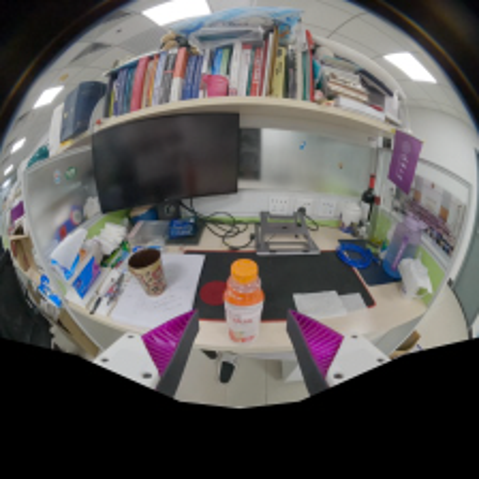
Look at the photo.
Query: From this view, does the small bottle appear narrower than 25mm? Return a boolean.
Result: False
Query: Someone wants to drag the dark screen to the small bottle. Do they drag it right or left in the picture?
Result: Right
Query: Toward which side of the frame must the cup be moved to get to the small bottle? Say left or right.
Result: Right
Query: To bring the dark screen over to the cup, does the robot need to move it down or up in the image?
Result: Down
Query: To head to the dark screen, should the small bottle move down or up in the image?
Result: Up
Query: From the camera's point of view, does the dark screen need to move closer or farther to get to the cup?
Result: Closer
